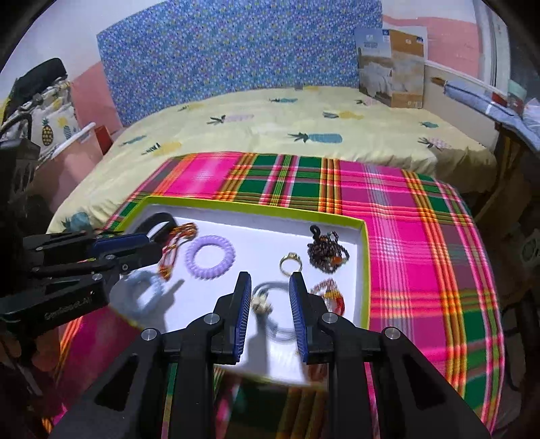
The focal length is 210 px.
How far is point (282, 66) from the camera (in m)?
1.03
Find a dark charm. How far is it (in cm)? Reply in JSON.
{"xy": [327, 255], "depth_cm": 18.4}
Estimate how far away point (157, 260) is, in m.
0.16
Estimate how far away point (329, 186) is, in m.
0.28
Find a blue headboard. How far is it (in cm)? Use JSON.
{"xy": [179, 63], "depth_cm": 90.0}
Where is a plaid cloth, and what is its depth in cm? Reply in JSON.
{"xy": [432, 279], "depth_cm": 16.1}
